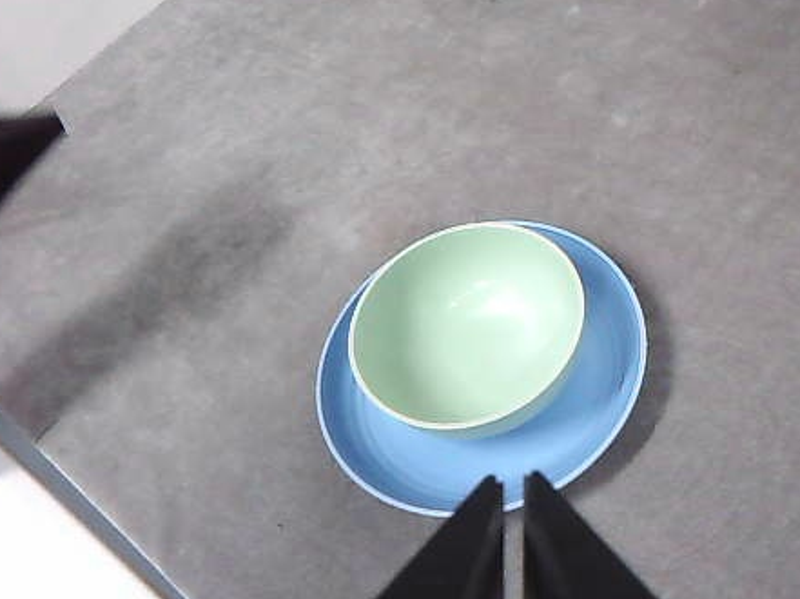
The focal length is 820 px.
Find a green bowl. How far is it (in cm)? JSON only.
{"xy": [465, 327], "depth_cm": 50.2}
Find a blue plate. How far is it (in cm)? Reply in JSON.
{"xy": [419, 471], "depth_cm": 46.4}
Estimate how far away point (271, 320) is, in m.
0.560
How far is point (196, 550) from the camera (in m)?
0.476
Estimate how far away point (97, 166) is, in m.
0.693
